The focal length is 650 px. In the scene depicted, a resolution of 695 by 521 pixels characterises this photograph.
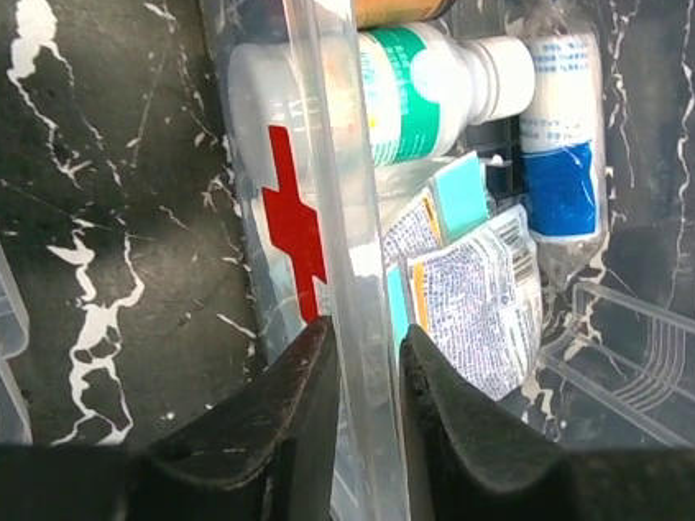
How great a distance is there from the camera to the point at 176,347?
0.774ft

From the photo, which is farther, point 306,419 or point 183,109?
point 183,109

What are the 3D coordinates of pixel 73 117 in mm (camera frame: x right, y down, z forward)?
(-85, -45, 202)

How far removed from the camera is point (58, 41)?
19.5 cm

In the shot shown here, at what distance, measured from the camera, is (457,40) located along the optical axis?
0.717 ft

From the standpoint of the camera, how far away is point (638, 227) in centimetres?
25.4

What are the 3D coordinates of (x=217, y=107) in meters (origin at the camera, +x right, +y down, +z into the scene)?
(-0.044, -0.052, 0.219)

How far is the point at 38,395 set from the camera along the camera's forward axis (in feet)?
0.726

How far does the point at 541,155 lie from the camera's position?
0.772 ft

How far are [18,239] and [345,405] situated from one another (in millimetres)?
132

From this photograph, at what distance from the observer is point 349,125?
0.370 ft

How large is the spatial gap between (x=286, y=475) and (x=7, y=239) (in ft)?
0.552

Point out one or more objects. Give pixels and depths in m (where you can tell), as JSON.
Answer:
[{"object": "blue-white tube", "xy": [561, 130], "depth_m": 0.230}, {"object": "red cross", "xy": [293, 221]}, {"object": "white green-labelled bottle", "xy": [431, 89], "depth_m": 0.199}]

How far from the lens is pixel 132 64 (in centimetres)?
20.5

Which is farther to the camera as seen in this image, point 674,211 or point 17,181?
point 674,211

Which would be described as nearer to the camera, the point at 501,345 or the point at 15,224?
the point at 15,224

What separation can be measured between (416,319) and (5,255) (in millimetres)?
131

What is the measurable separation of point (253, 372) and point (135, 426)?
1.82 inches
